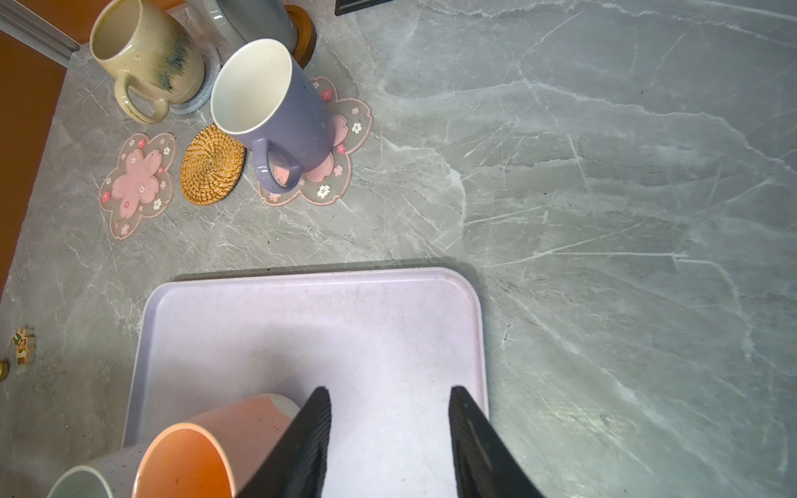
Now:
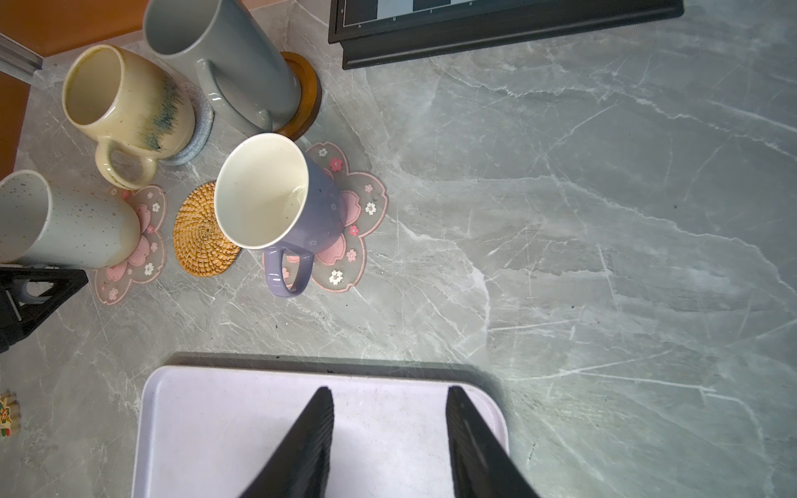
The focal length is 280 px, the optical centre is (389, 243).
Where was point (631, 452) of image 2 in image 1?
[605, 323]
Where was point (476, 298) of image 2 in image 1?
[453, 196]
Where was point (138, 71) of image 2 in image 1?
[155, 15]
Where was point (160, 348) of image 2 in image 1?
[163, 274]
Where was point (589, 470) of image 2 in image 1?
[563, 344]
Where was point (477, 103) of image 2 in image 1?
[454, 27]
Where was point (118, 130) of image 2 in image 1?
[135, 65]
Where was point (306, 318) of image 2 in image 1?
[295, 232]
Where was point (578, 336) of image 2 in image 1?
[551, 219]
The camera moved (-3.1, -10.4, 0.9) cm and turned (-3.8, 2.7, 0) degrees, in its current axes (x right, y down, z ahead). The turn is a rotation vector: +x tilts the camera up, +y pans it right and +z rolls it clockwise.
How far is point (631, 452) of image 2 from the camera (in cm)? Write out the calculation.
Match in image 1: (605, 323)
Lens distortion: small, but non-square pixels can throw off triangulation
Estimated depth ≈ 20.8 cm
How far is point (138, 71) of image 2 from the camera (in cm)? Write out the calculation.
Match in image 1: (155, 15)
Lens distortion: small, but non-square pixels can throw off triangulation
Estimated depth ≈ 28.1 cm
